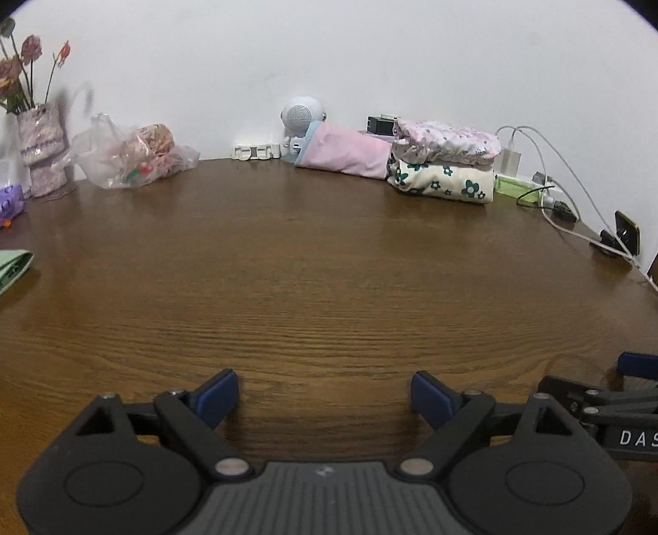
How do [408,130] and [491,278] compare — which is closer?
[491,278]

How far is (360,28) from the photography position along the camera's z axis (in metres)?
0.499

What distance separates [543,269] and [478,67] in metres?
0.504

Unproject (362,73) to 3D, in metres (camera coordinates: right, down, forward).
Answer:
(0.067, -0.397, 0.552)

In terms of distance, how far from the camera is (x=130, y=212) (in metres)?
0.371

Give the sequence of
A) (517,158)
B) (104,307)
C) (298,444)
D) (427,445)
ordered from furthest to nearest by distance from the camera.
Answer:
(517,158)
(104,307)
(298,444)
(427,445)

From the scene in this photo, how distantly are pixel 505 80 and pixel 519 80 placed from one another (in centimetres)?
3.9

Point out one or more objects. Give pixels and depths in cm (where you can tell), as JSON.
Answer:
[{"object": "plastic bag", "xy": [131, 154], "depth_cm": 45.5}, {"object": "brown wooden table", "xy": [309, 257], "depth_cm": 27.4}, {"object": "purple pack", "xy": [2, 207]}, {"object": "white speaker", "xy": [300, 116], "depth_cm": 53.4}, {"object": "green cloth", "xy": [6, 270]}, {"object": "pink cloth", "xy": [347, 154], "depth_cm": 50.2}]

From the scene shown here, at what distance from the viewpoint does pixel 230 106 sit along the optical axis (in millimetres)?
582

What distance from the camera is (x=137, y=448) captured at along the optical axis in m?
0.055

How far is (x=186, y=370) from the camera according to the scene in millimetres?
163

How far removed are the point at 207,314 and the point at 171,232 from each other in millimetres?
154

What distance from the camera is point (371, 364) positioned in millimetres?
176

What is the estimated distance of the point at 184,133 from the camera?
23.83 inches

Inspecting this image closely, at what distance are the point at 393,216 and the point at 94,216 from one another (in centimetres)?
42.1

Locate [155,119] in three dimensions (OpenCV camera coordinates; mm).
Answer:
(-390, -345, 582)

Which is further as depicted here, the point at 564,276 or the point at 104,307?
the point at 564,276

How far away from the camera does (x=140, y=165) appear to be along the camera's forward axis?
0.466 metres
